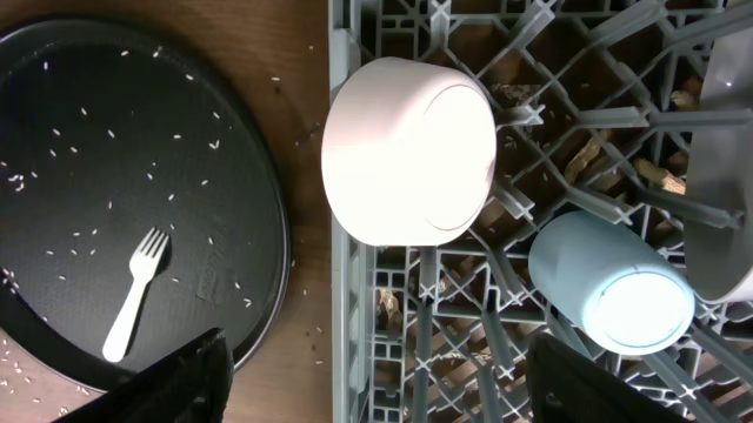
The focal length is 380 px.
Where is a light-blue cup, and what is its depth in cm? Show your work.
Location: (602, 276)
Endpoints: (575, 325), (645, 244)
Size in the image = sqrt((645 - 575)**2 + (325 - 244)**2) = 107 px
Real size ~ 6.1 cm
Distance from the camera = focal length * real size / size in the image = 380 * 6.1 / 107 = 21.7 cm
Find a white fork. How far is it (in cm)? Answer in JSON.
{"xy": [147, 254], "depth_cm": 36.1}
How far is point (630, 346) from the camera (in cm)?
20.7
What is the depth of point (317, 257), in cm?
34.3
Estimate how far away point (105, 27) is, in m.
0.312
